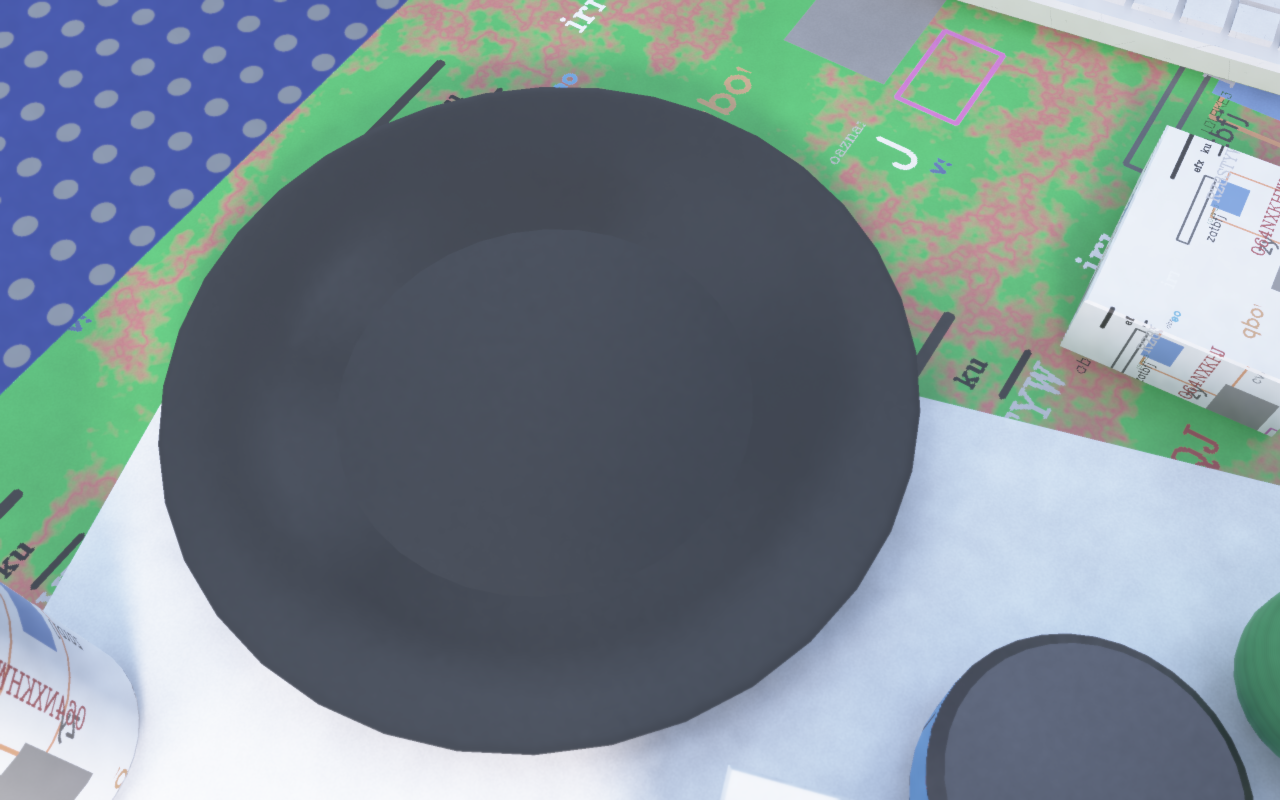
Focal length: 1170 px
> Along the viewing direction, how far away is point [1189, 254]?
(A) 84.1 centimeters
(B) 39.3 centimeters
B
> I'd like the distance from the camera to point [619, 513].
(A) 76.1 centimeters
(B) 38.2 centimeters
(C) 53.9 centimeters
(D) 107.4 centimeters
B
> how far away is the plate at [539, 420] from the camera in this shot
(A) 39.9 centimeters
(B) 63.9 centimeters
A
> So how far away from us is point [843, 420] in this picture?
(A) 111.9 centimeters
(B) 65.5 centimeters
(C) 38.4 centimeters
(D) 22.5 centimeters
C
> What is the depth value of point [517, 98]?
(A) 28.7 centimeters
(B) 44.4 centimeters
B
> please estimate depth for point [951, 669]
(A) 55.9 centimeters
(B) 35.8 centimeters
B
